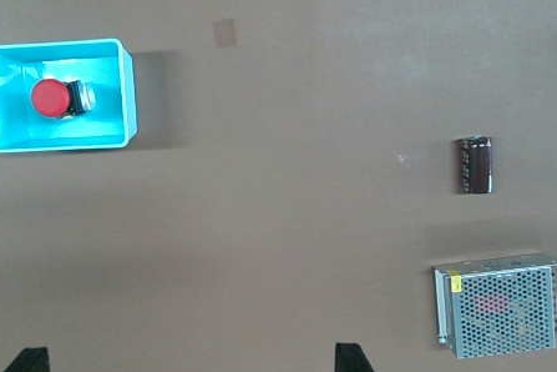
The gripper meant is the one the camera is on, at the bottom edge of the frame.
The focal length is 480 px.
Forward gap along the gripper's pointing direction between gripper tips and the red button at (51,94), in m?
0.325 m
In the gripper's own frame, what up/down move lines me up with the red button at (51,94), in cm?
Up by 11.3 cm
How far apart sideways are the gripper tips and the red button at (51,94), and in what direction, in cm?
Left by 16.3 cm
